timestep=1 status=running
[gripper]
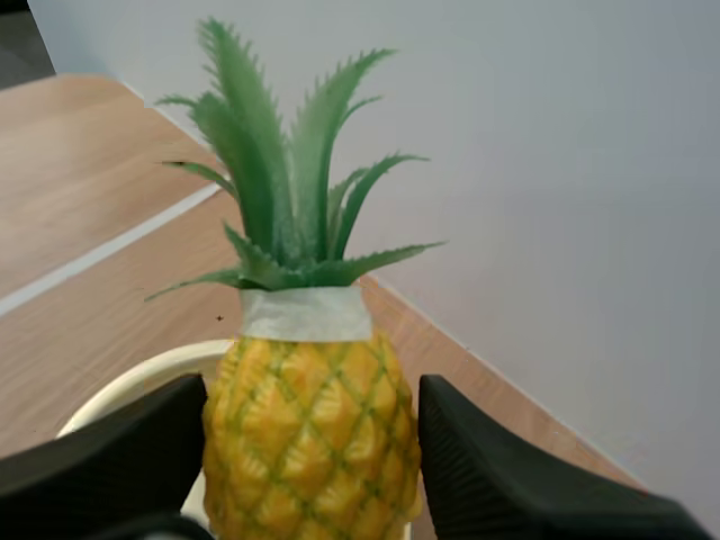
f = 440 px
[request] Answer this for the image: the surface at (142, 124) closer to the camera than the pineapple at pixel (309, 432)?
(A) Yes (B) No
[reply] B
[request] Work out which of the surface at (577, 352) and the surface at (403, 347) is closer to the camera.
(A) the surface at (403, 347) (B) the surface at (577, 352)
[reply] B
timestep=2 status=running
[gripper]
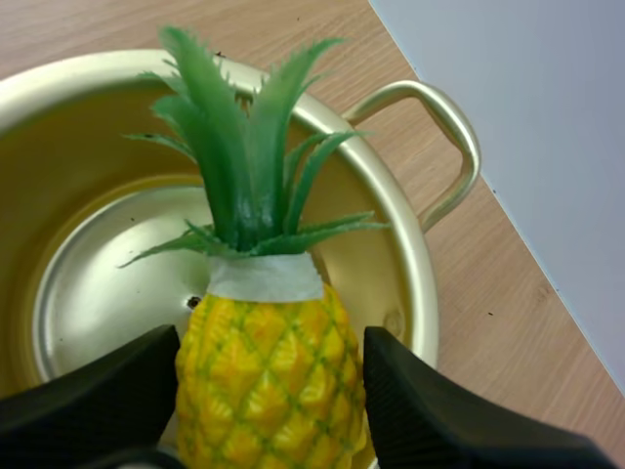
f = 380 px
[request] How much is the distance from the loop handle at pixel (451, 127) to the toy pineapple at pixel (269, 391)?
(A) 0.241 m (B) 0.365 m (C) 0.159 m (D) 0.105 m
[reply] D
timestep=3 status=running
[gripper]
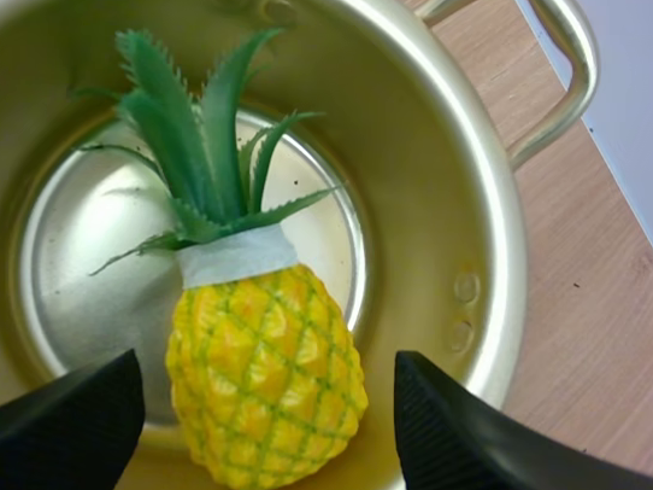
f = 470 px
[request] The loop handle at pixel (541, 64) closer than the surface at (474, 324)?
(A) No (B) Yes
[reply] A
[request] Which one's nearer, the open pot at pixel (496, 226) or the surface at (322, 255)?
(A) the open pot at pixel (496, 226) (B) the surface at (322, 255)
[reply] A
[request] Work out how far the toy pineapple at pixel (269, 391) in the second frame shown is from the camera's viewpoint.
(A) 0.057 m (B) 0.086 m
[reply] B
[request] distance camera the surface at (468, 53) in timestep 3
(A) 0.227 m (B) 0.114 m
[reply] A
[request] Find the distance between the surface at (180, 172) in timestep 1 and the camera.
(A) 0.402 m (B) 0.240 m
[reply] A
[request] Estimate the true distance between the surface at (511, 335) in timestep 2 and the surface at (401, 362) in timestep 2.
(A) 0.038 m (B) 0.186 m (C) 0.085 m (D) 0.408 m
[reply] B
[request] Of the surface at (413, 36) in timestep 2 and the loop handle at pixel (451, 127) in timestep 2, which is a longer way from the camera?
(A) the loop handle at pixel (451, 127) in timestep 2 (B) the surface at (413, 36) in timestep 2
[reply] B
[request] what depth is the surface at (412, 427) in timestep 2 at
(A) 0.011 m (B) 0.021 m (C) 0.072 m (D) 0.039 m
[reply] C
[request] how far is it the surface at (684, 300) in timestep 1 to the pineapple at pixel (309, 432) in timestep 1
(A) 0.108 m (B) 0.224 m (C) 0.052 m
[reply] B
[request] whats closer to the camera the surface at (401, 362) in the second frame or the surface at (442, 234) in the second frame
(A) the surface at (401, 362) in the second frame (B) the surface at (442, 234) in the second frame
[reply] A
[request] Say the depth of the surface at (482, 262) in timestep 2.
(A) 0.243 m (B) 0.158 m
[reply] A
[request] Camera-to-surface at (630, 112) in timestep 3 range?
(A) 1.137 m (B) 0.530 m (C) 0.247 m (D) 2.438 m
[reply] C
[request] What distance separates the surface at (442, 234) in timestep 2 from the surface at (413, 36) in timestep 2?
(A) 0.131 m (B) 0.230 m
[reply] A
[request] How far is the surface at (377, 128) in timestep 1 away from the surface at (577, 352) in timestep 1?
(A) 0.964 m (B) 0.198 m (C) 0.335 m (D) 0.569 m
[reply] B
